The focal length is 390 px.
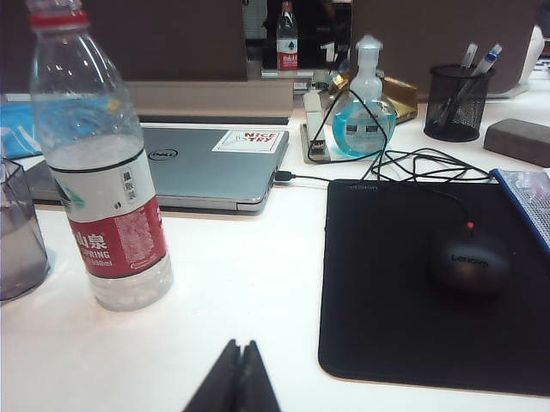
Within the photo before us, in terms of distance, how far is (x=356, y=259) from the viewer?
35.8cm

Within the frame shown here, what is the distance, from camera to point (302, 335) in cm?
28.9

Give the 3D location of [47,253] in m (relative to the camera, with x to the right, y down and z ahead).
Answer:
(-0.231, 0.049, 0.391)

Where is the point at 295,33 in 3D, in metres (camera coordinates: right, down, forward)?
(0.048, -0.540, 1.231)

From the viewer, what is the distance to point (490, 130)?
1.831ft

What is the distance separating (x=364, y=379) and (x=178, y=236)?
0.774 feet

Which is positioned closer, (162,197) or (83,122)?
(83,122)

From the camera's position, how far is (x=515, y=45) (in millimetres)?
704

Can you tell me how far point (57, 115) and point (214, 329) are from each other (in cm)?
18.1

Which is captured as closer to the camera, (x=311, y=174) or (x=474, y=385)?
(x=474, y=385)

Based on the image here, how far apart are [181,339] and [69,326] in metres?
0.093

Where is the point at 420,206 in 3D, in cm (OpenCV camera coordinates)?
(15.6, 0.2, 43.5)

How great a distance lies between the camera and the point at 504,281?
30.3 centimetres

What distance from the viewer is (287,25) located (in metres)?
1.211

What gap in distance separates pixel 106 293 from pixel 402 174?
37.6cm

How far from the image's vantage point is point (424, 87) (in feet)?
2.487

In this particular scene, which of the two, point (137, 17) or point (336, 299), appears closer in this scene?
point (336, 299)

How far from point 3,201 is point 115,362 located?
150mm

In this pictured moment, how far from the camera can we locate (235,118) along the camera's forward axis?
754 millimetres

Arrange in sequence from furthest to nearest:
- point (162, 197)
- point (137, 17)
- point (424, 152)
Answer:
point (137, 17) → point (424, 152) → point (162, 197)

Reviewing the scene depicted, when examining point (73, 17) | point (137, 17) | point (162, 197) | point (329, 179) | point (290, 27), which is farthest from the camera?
point (290, 27)

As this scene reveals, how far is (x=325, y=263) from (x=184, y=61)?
1.968 feet

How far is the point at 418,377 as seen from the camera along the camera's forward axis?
0.254 metres
